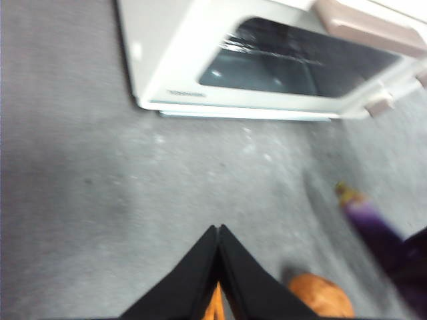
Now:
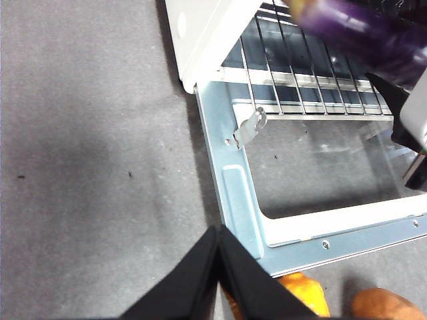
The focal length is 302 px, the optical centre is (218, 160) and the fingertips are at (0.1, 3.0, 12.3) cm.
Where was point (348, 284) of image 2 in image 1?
[284, 271]
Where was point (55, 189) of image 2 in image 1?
[16, 194]
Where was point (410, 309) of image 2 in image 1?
[332, 288]
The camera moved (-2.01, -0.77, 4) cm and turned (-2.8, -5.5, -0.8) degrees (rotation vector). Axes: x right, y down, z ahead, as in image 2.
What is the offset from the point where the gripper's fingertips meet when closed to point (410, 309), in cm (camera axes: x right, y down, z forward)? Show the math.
Same point in image 1: (332, 288)
Lens distortion: small
Without the rotation = (332, 288) rotated by (2.8, 5.5, 0.8) degrees = (362, 278)
Disparity in x = 362 - 410 = -48 px
Pixels from centre = 362 - 218 = 144 px
Depth = (focal length * move right - pixels from centre * move ahead) / disparity = (302 * (-2.01) - 144 * 4) / (-48) = (-607.02 - 576) / (-48) = -1183.02 / (-48) = 24.6 cm
Right of the camera = (x - centre x) * depth / focal length = (410 - 218) * 24.6 / 302 = 15.6 cm
Down from the camera = (y - centre y) * depth / focal length = (309 - 160) * 24.6 / 302 = 12.1 cm
From the fingertips = (right, down, depth) - fingertips = (15.6, 12.1, 24.6) - (0.1, 3.0, 12.3) = (15.5, 9.1, 12.3) cm
Would the fingertips close on that exact spot? no
